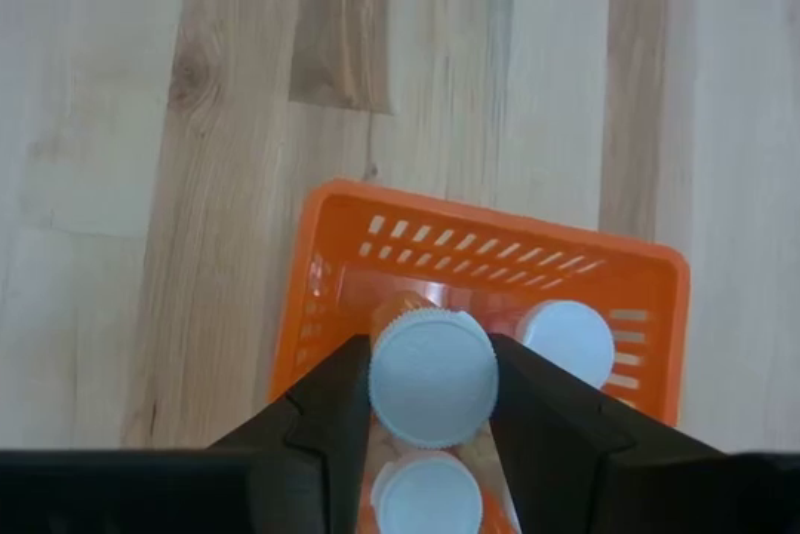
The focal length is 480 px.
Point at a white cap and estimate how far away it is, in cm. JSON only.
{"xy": [434, 371], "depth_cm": 9.4}
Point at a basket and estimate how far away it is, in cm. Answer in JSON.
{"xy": [491, 261], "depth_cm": 15.9}
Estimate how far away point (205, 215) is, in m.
0.177
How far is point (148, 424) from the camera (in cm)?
16.8
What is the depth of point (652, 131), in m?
0.208
